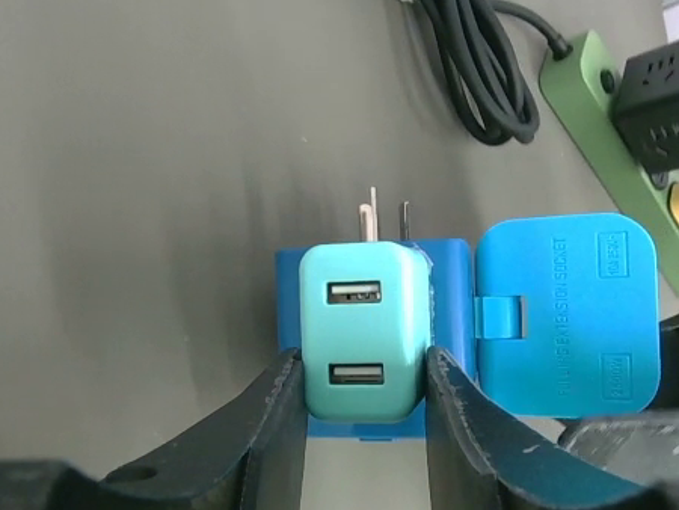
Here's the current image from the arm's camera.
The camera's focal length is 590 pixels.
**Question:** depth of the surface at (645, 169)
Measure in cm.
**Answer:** 38.7

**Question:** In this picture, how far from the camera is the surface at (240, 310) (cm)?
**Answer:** 21.3

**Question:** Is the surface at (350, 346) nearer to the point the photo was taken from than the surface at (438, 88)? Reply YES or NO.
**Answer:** YES

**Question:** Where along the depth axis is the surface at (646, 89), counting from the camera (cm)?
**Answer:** 35.9

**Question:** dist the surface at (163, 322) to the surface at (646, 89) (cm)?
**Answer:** 32.1

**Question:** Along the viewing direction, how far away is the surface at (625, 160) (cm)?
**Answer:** 39.5

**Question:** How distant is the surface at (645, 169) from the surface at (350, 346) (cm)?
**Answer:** 33.6

